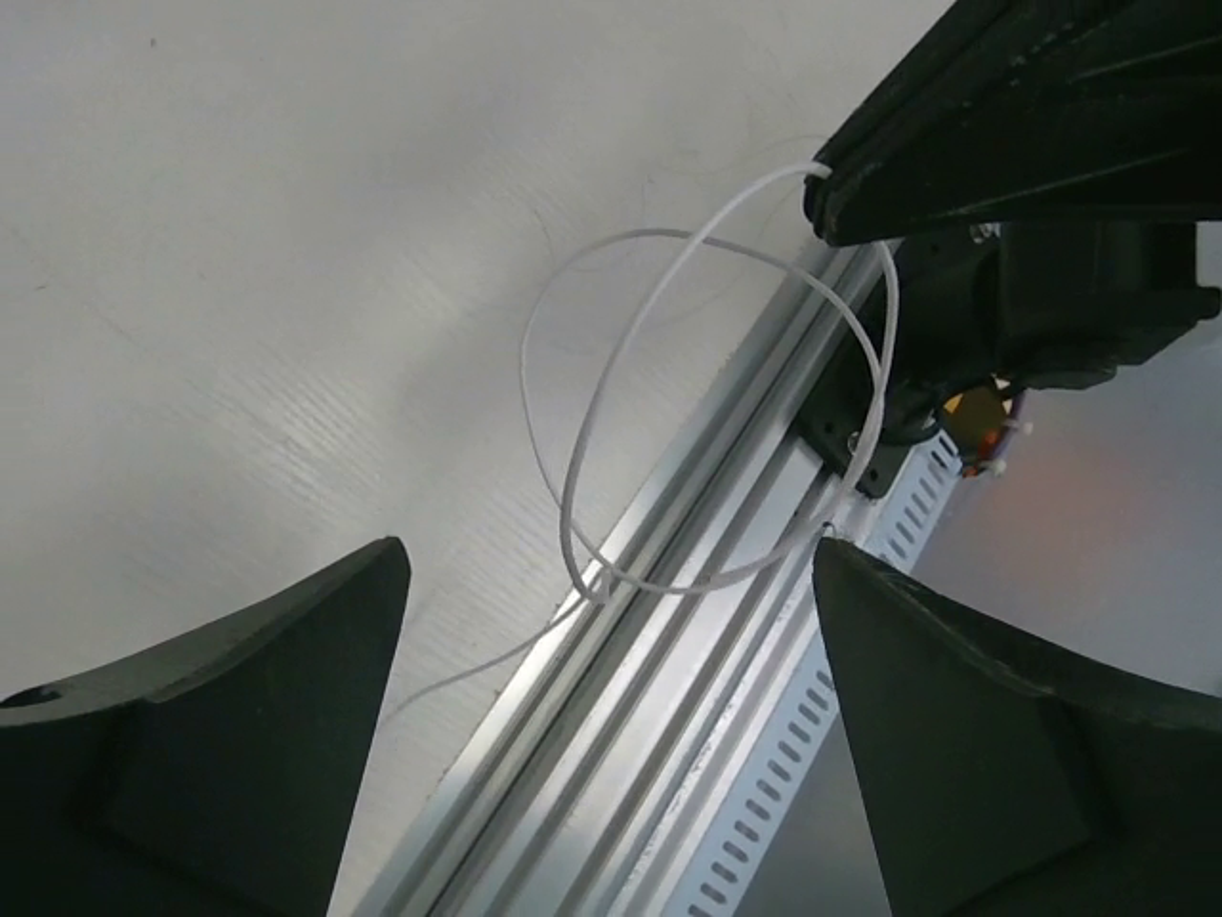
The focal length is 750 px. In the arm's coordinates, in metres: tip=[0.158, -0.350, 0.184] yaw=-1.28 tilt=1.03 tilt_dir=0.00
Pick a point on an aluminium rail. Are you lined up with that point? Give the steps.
Aluminium rail: pixel (724, 650)
Where the gripper would land, going straight down: (401, 550)
Error right in the image ≈ 0.159 m
Error up in the image ≈ -0.051 m
Image right, in the arm's axes = (cos(yaw), sin(yaw)) = (cos(-1.28), sin(-1.28)) = (0.287, -0.958)
Image up, in the arm's axes = (-sin(yaw), cos(yaw)) = (0.958, 0.287)
Move = error right × image right + error up × image up = 0.159 × (0.287, -0.958) + (-0.051) × (0.958, 0.287) = (-0.003, -0.167) m
New position = tip + move = (0.158, -0.350) + (-0.003, -0.167) = (0.155, -0.517) m
Length of the move = √((-0.003)² + (-0.167)²) = 0.167 m
Lined up (within 0.02 m)? 0.167 ≥ 0.02, so no
